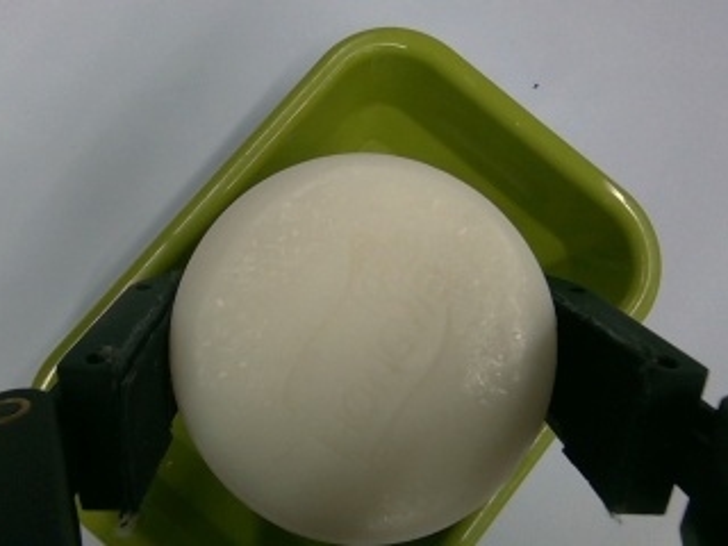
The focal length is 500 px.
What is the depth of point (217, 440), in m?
0.076
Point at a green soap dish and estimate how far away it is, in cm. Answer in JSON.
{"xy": [392, 96], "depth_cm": 13.0}
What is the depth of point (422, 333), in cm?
7.5
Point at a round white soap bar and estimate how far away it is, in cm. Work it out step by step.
Location: (365, 331)
Edge pixels: (171, 349), (553, 349)
Size in pixels = 553 - 171 = 382 px
Physical size ≈ 6.1 cm
Distance from the camera = focal length * physical size / size in pixels = 500 * 6.1 / 382 = 8.0 cm
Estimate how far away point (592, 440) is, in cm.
7.7
